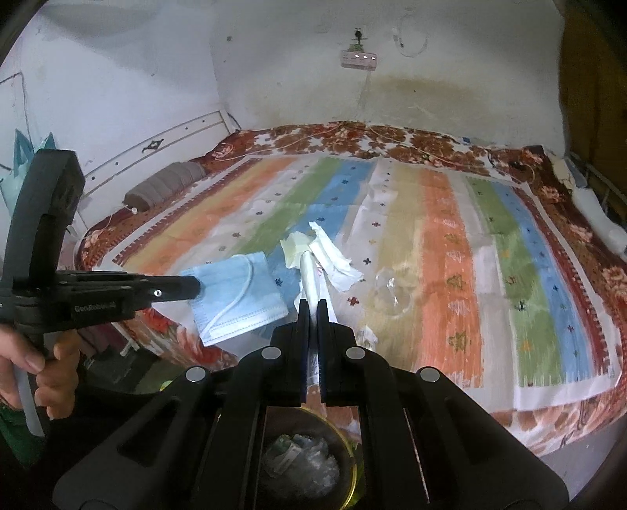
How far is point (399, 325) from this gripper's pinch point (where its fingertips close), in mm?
268

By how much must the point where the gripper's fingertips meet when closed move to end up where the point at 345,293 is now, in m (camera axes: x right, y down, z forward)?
(0.059, 0.041, 0.285)

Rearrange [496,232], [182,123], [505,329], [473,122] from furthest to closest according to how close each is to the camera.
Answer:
[182,123], [473,122], [496,232], [505,329]

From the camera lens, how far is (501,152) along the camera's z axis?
31.94 inches

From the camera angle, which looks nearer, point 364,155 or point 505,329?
point 505,329

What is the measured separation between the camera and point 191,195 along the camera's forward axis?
862 mm

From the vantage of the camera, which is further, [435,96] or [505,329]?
[435,96]

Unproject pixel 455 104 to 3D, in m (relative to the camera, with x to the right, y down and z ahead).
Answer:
(0.717, -0.709, 0.874)

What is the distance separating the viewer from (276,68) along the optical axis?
1114 millimetres

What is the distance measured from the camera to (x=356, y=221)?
0.585 m

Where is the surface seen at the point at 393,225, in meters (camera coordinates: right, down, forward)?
(0.198, -0.054, 0.552)

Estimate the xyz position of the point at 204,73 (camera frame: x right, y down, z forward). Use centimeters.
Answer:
(-70.2, -115.9, 116.6)

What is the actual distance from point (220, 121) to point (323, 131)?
72.8cm

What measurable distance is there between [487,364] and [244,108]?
1.709 meters

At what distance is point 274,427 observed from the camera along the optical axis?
1.338 ft

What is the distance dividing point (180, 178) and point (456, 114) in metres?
1.360

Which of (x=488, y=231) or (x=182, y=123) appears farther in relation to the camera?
(x=182, y=123)

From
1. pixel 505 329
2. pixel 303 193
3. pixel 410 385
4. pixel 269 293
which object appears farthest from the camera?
pixel 303 193

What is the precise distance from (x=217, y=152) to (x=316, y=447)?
4.620ft

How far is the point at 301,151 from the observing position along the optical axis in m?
1.089

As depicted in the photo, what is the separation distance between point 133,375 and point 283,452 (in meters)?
0.809

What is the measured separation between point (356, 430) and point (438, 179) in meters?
0.802

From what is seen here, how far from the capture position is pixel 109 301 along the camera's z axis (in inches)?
3.61

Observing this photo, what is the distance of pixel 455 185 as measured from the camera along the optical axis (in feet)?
2.343

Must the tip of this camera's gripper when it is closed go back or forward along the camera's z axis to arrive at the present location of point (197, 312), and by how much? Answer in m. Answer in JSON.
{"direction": "forward", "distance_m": 0.053}

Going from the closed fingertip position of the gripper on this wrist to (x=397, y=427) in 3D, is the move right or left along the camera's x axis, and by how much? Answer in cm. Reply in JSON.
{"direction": "right", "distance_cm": 2.1}

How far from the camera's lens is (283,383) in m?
0.070
